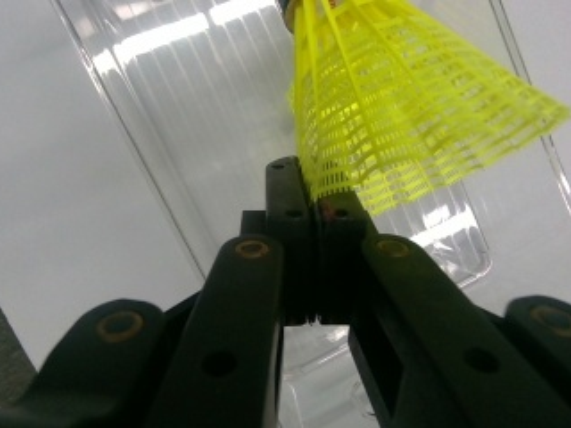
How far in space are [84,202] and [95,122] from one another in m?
0.04

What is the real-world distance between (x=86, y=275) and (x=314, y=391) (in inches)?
5.94

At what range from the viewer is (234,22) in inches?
8.35

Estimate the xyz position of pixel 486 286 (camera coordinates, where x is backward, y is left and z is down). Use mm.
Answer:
(-250, -129, 47)

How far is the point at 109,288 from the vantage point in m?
0.21

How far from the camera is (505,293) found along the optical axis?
252mm

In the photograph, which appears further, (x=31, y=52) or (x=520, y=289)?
(x=520, y=289)

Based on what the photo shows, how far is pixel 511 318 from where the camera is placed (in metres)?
0.06

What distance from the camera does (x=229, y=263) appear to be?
7.4 cm

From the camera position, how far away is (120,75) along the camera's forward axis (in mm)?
206

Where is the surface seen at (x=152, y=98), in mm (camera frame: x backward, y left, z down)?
(-209, 72, -63)

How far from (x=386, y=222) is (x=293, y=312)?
15.9 cm

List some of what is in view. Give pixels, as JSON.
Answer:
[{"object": "skirt", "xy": [411, 115]}]

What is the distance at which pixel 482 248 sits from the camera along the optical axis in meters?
0.25

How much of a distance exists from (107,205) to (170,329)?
16.7 cm

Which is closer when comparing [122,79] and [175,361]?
[175,361]

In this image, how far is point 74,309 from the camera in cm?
21.3

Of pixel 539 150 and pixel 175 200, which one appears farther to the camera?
pixel 539 150
